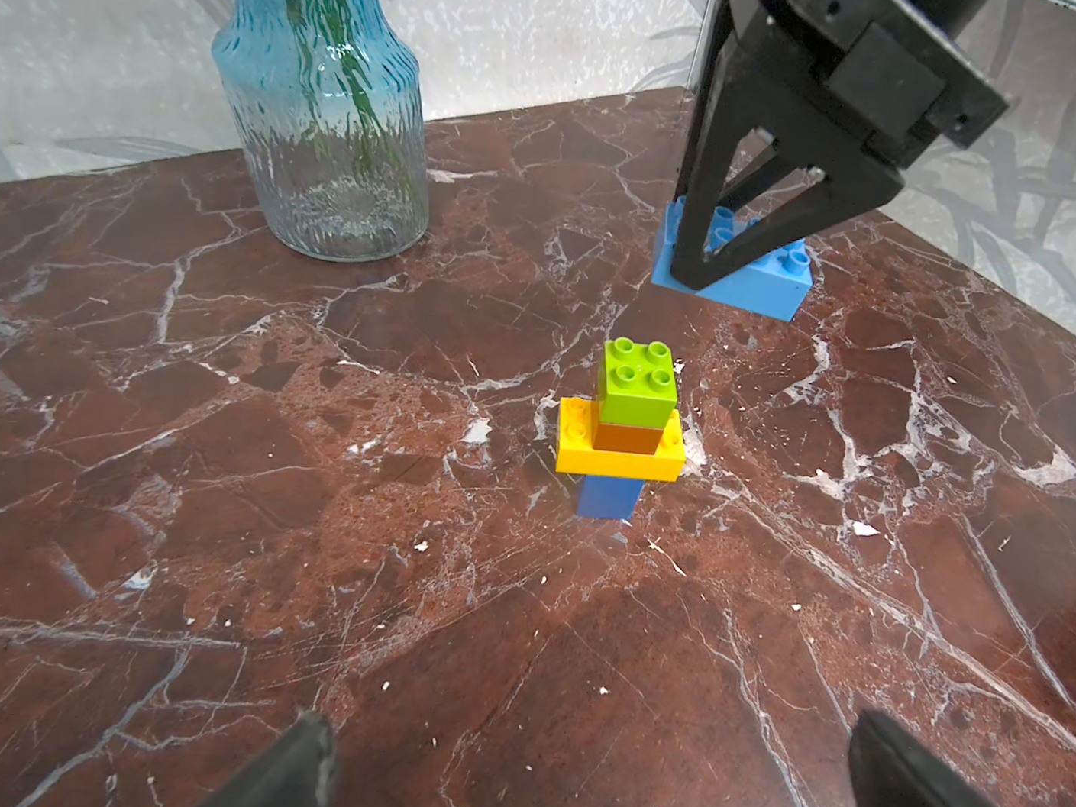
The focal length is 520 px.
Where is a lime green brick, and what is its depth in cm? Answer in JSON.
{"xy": [637, 382], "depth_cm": 23.0}
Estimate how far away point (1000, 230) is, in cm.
60.0
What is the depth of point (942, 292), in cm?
52.0
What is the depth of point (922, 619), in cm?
29.2
